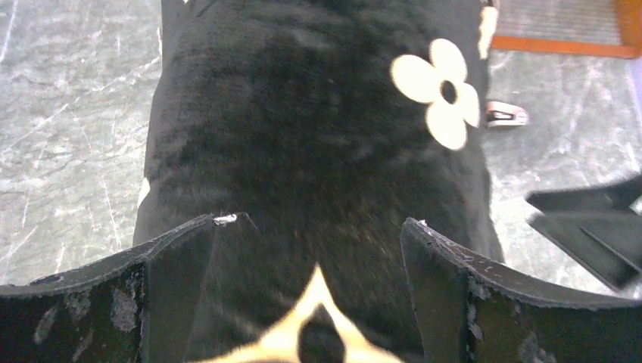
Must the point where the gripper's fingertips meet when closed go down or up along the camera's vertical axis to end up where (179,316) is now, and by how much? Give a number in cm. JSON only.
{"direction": "down", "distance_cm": 2.9}

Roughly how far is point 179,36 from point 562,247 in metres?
0.371

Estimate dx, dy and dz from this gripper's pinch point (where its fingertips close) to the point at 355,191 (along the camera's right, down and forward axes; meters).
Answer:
(0.032, -0.012, 0.088)

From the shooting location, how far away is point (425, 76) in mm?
280

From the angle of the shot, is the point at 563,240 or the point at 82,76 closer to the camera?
the point at 563,240

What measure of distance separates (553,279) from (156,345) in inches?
25.09

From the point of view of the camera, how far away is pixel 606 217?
0.260 metres

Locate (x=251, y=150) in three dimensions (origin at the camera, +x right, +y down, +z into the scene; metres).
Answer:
(-0.049, -0.024, 0.235)

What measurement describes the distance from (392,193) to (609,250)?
18.5 cm

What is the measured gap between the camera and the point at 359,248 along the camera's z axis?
0.234 m

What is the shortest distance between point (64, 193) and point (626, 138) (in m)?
0.920

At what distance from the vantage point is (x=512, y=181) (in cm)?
54.4

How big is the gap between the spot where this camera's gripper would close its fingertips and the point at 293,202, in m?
0.082

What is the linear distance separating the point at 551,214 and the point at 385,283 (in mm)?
164

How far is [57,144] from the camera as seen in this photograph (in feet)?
1.323

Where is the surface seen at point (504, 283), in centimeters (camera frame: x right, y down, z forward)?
(4.3, 2.3, 7.5)

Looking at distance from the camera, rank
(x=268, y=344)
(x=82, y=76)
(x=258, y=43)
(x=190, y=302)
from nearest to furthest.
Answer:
1. (x=190, y=302)
2. (x=268, y=344)
3. (x=258, y=43)
4. (x=82, y=76)

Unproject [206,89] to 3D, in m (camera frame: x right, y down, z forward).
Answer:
(-0.086, -0.071, 0.246)

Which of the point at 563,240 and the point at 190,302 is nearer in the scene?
the point at 190,302

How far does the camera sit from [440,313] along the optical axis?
10.1 centimetres

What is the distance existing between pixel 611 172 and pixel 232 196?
2.285 feet

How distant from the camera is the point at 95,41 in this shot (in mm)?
424

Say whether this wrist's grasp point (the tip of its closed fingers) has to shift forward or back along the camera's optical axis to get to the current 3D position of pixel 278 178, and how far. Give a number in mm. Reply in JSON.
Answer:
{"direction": "forward", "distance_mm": 83}

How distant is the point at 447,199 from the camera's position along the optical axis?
0.879ft

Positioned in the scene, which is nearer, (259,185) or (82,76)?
(259,185)

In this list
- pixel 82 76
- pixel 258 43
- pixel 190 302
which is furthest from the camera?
pixel 82 76

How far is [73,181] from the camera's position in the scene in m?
0.404
